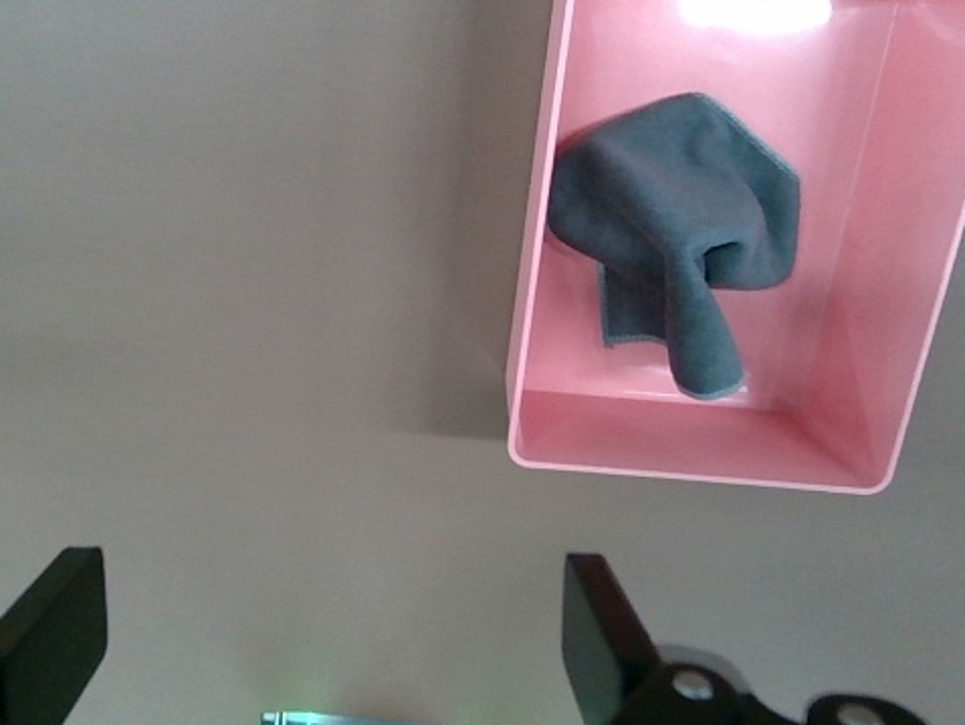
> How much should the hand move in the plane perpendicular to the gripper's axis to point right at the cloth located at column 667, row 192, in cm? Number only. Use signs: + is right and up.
[18.2, 8.0]
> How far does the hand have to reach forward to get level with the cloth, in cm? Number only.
32.4
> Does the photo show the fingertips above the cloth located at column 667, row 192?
no
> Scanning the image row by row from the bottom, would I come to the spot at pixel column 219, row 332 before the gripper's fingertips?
no
